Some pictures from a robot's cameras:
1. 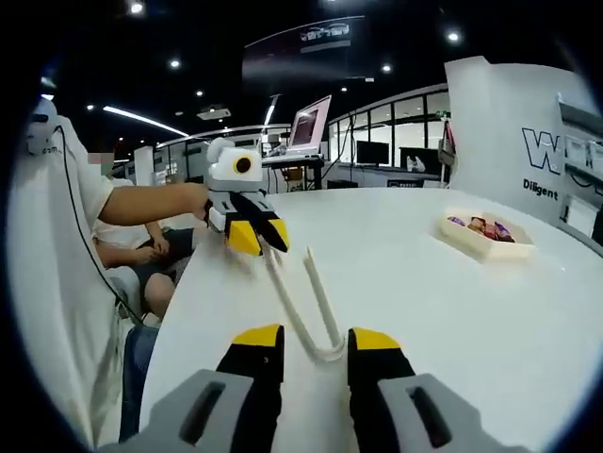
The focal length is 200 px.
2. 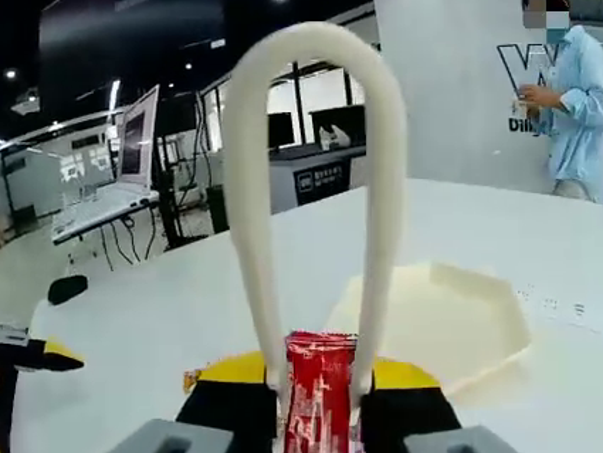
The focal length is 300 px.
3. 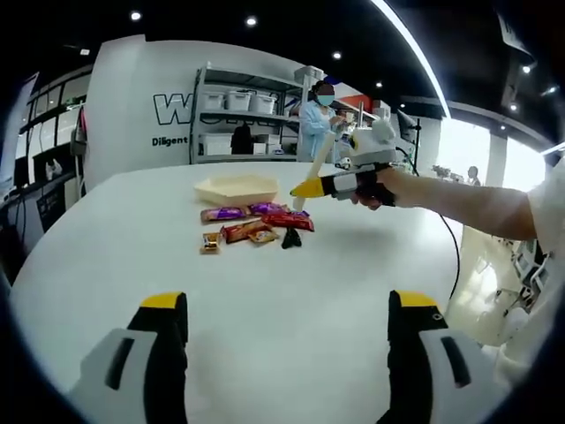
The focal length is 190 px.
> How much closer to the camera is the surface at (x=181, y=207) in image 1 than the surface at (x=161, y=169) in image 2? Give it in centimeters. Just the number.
42.8
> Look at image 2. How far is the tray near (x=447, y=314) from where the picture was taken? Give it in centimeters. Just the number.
29.6
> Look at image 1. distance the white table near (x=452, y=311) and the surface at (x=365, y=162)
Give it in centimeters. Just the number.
282.2
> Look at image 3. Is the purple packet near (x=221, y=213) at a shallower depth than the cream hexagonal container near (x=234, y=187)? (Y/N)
Y
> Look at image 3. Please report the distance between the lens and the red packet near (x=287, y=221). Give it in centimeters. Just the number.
32.0
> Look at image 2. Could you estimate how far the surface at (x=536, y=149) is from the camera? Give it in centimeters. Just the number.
191.4
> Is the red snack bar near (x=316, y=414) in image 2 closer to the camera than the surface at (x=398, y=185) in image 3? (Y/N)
Y
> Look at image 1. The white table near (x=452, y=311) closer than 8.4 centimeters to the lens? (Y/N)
N
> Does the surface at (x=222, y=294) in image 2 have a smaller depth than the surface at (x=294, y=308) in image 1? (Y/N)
N
